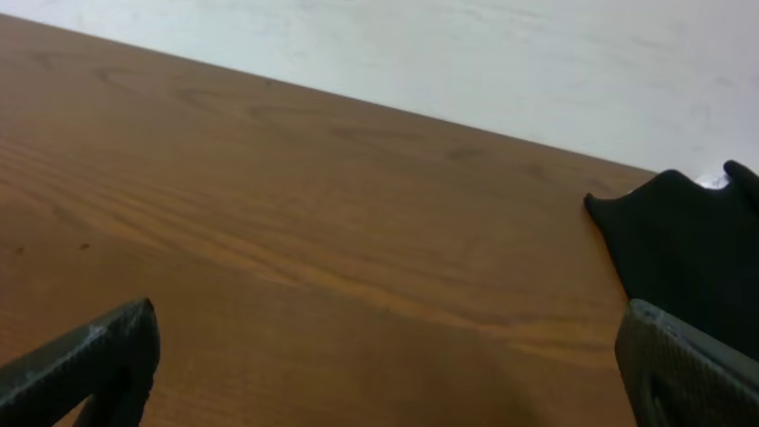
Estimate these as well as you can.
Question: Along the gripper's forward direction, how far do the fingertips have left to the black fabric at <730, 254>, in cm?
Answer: 25.1 centimetres.

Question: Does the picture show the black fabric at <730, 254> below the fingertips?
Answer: No.

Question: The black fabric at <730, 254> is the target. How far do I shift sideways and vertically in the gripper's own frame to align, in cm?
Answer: Right by 28.5 centimetres, down by 15.5 centimetres.

